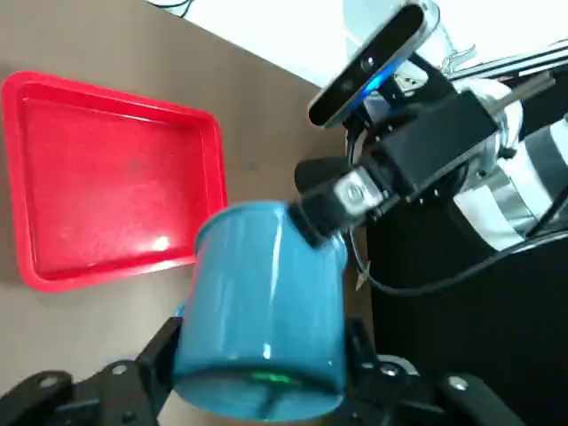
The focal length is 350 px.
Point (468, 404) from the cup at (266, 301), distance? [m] 0.065 meters
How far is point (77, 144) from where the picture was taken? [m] 0.461 meters
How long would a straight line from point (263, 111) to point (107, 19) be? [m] 0.359 meters
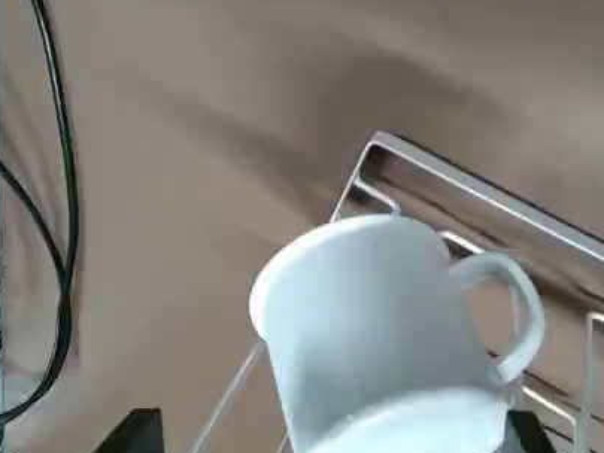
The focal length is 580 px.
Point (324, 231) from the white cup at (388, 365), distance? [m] 0.055 meters
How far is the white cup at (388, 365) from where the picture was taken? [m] 0.156 meters
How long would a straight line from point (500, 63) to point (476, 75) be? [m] 0.012 meters
